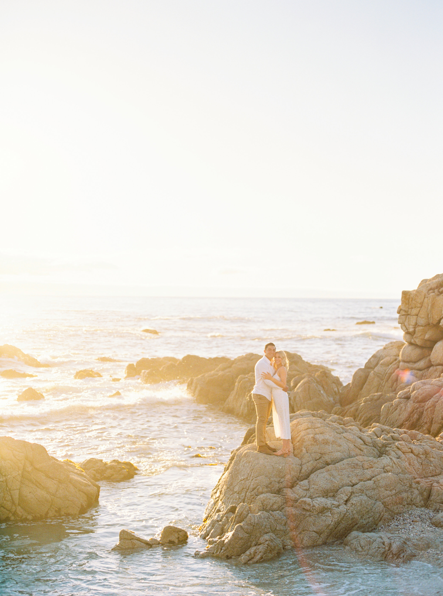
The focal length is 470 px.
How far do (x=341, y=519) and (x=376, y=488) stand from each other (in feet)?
3.08

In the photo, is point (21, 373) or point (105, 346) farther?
point (105, 346)

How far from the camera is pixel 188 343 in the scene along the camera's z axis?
45.1 meters

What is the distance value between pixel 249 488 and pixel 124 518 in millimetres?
2787

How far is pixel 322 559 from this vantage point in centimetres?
755

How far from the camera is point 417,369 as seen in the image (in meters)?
17.3

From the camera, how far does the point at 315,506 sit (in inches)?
323

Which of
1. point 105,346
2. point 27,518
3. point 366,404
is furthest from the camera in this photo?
point 105,346

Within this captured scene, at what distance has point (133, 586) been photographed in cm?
698

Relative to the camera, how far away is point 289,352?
84.0 ft

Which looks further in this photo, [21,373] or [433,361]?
[21,373]

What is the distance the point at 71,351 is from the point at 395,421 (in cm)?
2992

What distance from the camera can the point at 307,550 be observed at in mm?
7855

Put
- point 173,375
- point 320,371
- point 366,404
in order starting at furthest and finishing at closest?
1. point 173,375
2. point 320,371
3. point 366,404

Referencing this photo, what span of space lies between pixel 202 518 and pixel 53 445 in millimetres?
6887

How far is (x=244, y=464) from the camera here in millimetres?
9094

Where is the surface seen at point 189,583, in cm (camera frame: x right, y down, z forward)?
(-47, 424, 704)

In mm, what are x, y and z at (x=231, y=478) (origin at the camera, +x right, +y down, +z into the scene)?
(196, 3463, 9117)

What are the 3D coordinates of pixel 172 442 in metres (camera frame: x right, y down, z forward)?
(-1.57, 4.65, 15.29)

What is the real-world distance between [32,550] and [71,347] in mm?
33717

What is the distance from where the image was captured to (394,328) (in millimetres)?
66875

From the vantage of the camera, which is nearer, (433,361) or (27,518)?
(27,518)

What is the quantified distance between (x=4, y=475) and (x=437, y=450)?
29.5 feet
